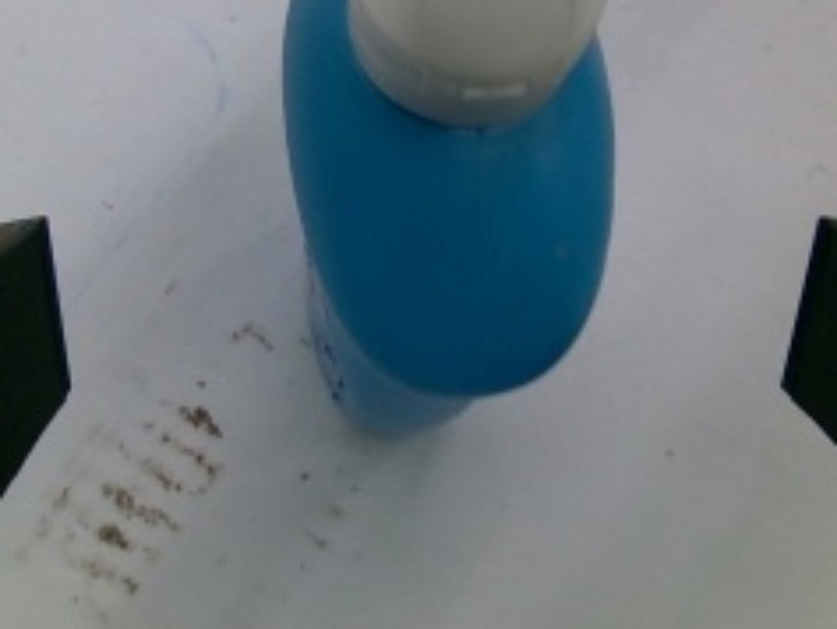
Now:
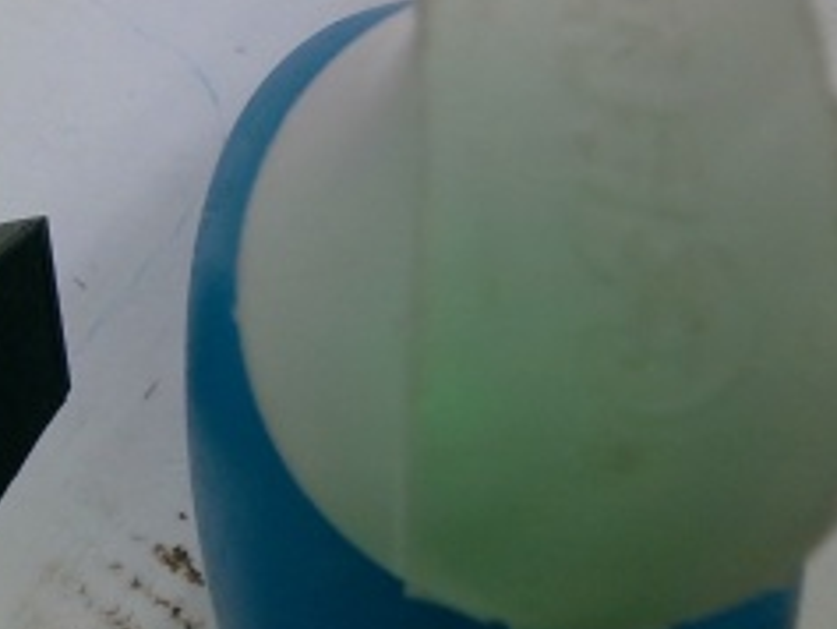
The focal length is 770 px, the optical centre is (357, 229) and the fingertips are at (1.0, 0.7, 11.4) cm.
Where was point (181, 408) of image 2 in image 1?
[197, 300]
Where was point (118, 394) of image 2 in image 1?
[142, 292]
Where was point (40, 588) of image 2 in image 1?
[87, 445]
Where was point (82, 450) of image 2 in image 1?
[115, 336]
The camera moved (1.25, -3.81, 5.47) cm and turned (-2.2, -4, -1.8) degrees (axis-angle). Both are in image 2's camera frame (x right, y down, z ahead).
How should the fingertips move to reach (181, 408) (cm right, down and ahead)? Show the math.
In image 1: (197, 300)
Lens distortion: small
Corrected for the turn = (197, 300) rotated by (2.2, 4, 1.8) degrees = (251, 265)
Shift in y = 265 - 408 = -143 px
Pixels from centre = 265 - 229 = 36 px
Depth = (focal length * move down - pixels from centre * move ahead) / shift = (770 * (-3.81) - 36 * 5.47) / (-143) = (-2933.7 - 196.92) / (-143) = -3130.62 / (-143) = 21.9 cm
Right of the camera = (x - centre x) * depth / focal length = (181 - 357) * 21.9 / 770 = -5.0 cm
Down from the camera = (y - centre y) * depth / focal length = (408 - 229) * 21.9 / 770 = 5.1 cm
Offset = (right, down, depth) - fingertips = (-5.0, 5.1, 21.9) - (1.0, 0.7, 11.4) = (-6.0, 4.4, 10.5) cm
Between the fingers? no
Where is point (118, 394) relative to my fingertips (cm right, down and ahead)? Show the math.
In image 1: (142, 292)
Lens distortion: small
Corrected for the turn = (142, 292) rotated by (2.2, 4, 1.8) degrees = (198, 256)
Shift in y = 256 - 394 = -138 px
Pixels from centre = 256 - 229 = 27 px
Depth = (focal length * move down - pixels from centre * move ahead) / shift = (770 * (-3.81) - 27 * 5.47) / (-138) = (-2933.7 - 147.69) / (-138) = -3081.39 / (-138) = 22.3 cm
Right of the camera = (x - centre x) * depth / focal length = (118 - 357) * 22.3 / 770 = -6.9 cm
Down from the camera = (y - centre y) * depth / focal length = (394 - 229) * 22.3 / 770 = 4.8 cm
Offset = (right, down, depth) - fingertips = (-6.9, 4.8, 22.3) - (1.0, 0.7, 11.4) = (-7.9, 4.1, 10.9) cm
Between the fingers? no
